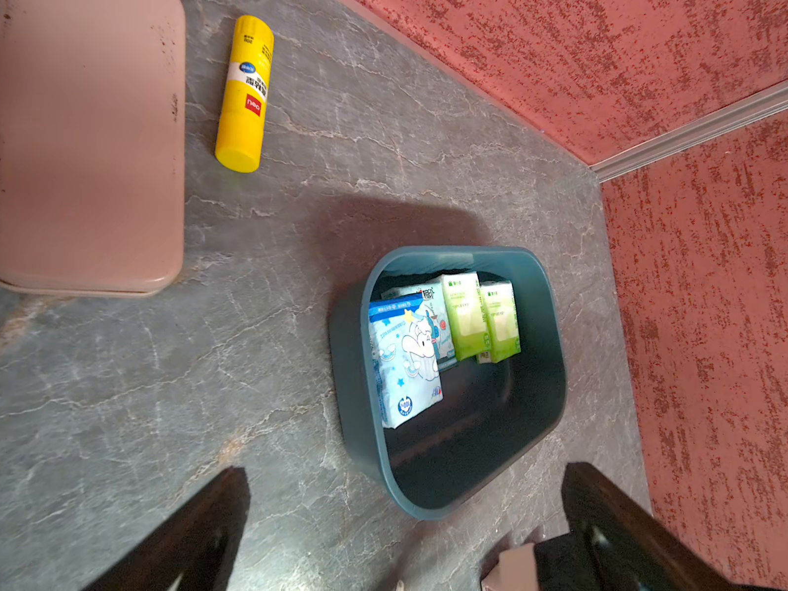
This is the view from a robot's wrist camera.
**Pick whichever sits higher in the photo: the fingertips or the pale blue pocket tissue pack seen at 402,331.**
the pale blue pocket tissue pack seen at 402,331

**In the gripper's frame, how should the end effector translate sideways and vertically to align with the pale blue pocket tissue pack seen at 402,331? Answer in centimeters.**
0.3 cm left / 3.0 cm down

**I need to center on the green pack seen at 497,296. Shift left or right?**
right

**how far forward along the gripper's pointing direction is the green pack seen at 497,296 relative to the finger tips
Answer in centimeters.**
24.4 cm

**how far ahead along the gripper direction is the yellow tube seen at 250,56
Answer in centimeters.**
19.6 cm

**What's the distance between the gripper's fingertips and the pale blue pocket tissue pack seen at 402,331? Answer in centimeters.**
12.4 cm

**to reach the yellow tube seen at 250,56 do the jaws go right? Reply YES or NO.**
NO

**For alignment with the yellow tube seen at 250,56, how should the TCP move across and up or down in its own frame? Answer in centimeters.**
10.1 cm left / 12.0 cm up

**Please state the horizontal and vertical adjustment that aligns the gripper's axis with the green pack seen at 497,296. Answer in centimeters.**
9.4 cm right / 7.0 cm down

